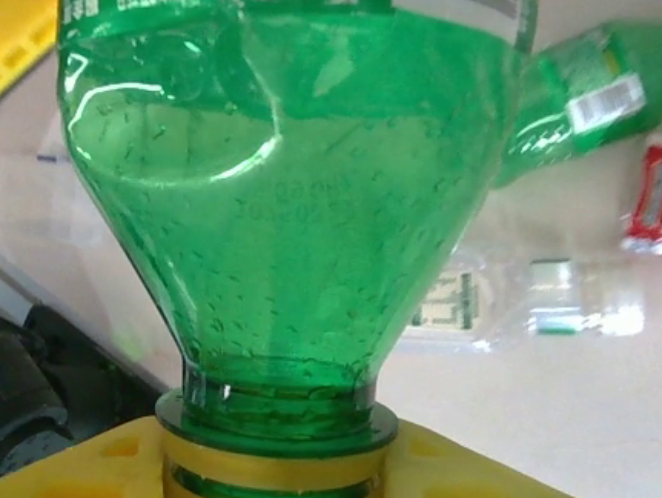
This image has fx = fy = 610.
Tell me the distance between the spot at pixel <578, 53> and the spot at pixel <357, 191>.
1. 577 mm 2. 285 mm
2
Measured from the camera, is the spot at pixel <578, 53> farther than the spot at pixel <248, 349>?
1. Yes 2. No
1
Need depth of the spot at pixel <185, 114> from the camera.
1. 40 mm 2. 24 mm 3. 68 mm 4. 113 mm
3
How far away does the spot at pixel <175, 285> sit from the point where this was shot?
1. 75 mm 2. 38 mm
1
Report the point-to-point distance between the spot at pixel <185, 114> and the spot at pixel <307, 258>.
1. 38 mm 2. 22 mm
2
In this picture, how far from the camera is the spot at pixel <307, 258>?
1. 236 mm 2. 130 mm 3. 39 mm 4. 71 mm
4
